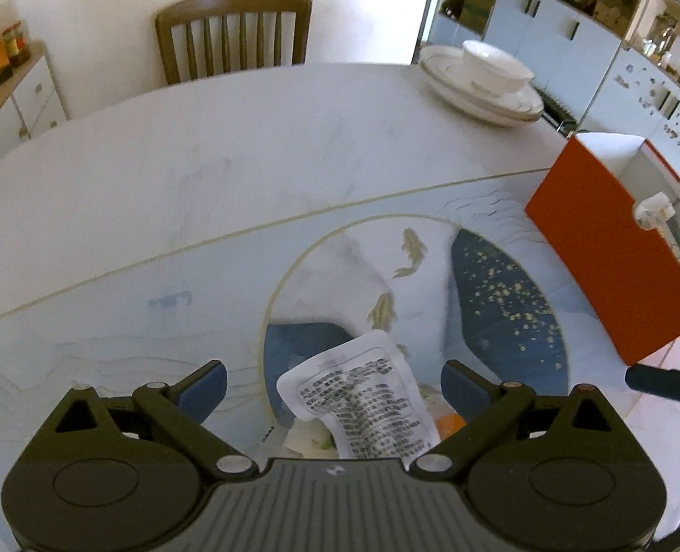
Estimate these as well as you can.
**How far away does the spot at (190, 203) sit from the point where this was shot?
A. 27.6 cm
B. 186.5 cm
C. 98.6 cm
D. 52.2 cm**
A.

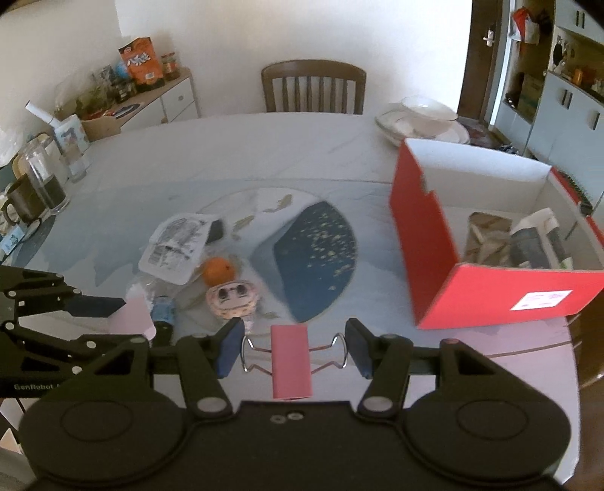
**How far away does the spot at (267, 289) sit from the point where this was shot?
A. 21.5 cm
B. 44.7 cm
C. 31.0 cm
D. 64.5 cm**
C.

